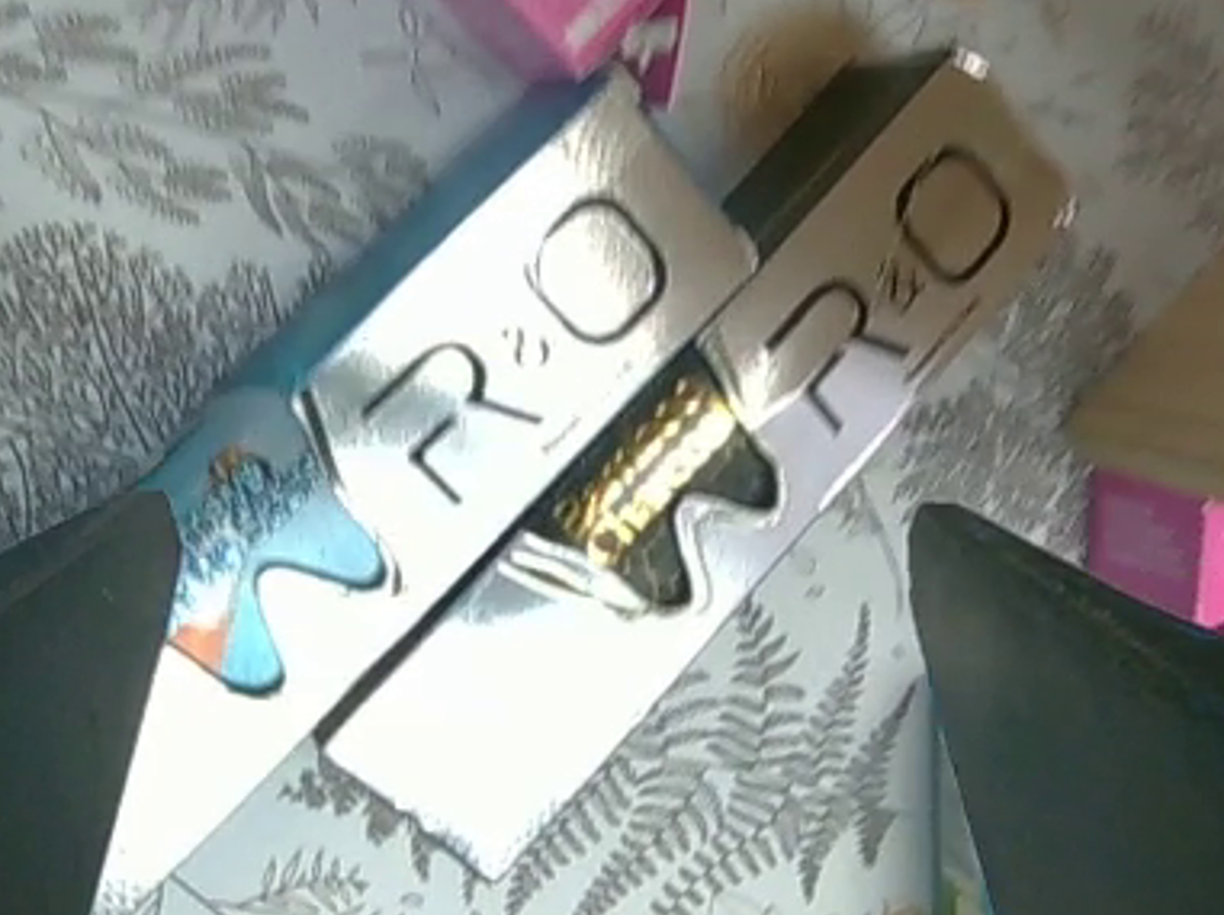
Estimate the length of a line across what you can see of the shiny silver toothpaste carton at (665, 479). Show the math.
Physical span ≈ 18.1 cm
Edges: (387, 796), (1002, 97)
Apparent span = √((1002 − 387)² + (796 − 97)²) = 931 px
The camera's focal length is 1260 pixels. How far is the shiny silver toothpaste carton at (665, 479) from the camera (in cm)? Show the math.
Distance = focal length × physical span ÷ apparent span = 1260 × 18.1 ÷ 931 = 24.5 cm
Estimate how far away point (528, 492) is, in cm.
23.2
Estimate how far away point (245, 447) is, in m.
0.216
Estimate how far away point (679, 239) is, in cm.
23.5
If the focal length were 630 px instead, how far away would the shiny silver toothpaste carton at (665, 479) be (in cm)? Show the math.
Distance = focal length × physical span ÷ apparent span = 630 × 18.1 ÷ 931 = 12.2 cm
